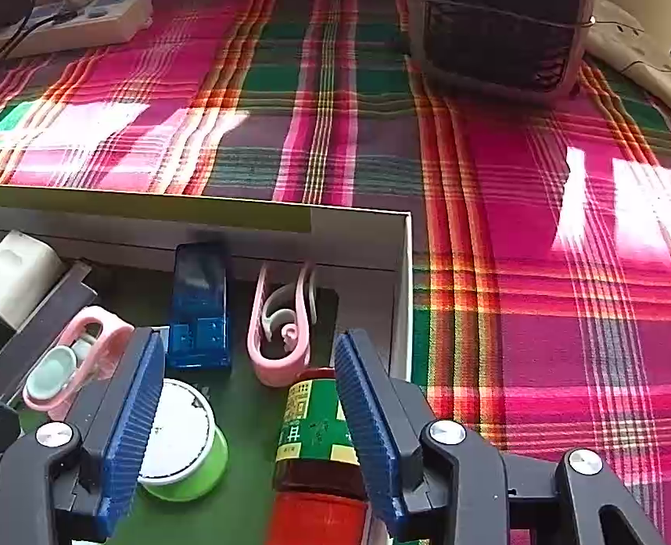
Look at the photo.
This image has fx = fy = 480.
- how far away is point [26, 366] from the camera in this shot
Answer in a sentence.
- It's roughly 16.1 centimetres from the lens.
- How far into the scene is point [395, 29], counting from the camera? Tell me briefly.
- Estimated at 35.8 centimetres.
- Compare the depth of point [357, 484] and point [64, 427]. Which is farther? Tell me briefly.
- Point [357, 484], by depth.
